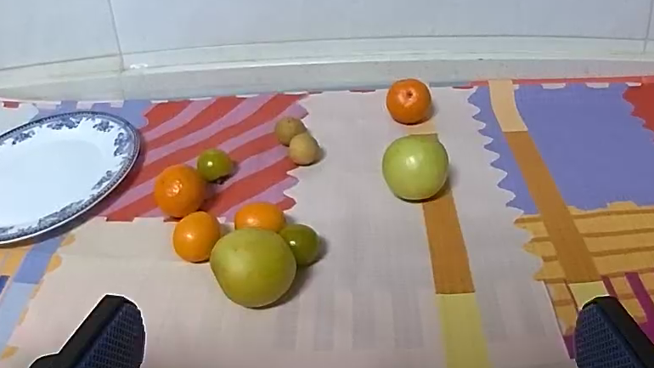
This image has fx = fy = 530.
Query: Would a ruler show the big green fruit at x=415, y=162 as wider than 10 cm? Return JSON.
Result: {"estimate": false}
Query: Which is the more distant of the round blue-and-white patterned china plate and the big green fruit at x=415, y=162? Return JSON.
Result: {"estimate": "round blue-and-white patterned china plate"}
